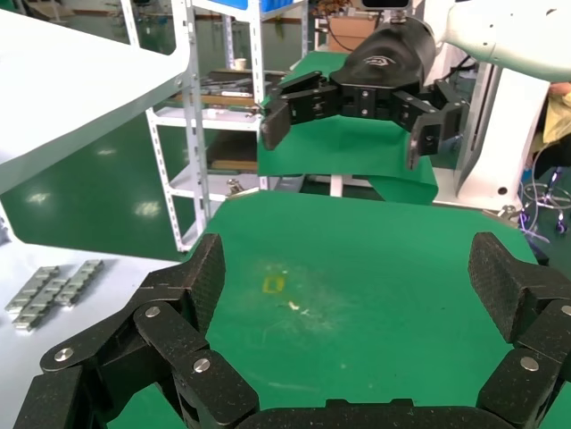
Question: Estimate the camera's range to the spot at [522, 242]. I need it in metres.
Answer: Depth: 0.672 m.

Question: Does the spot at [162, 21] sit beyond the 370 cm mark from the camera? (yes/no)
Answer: yes

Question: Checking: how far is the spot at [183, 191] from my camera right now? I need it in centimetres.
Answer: Looks like 170.7 cm.

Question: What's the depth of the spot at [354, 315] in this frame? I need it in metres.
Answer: Depth: 0.535 m.

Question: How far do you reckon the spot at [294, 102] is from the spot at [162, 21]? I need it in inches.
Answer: Around 207.5 in.

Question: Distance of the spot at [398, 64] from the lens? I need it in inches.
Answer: The camera is 12.4 in from the spot at [398, 64].

